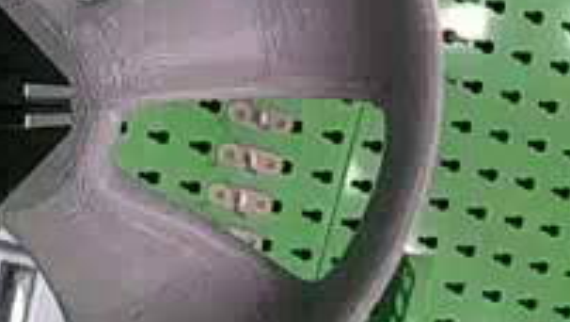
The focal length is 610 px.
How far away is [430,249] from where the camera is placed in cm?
76.1

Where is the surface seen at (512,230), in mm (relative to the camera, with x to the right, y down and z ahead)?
(284, 85, 756)

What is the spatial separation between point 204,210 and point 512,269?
39.0cm

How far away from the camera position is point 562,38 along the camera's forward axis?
0.708 m

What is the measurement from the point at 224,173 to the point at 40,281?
230 millimetres

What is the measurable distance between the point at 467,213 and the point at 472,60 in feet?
0.615

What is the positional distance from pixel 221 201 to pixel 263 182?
5.5 cm

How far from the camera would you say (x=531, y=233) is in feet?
2.487

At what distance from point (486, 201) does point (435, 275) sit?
11.1cm

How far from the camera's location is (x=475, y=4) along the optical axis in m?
0.697

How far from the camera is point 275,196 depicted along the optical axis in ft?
2.422

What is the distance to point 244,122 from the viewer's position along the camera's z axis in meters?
0.719

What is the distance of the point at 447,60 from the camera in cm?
71.0

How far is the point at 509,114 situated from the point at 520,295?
232 millimetres

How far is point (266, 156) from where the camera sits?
0.727 metres

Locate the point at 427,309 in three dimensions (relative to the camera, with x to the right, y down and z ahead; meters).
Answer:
(0.180, 0.184, 0.774)

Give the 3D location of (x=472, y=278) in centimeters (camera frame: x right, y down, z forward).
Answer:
(23.6, 14.5, 76.8)

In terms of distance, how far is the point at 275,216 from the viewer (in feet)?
2.439
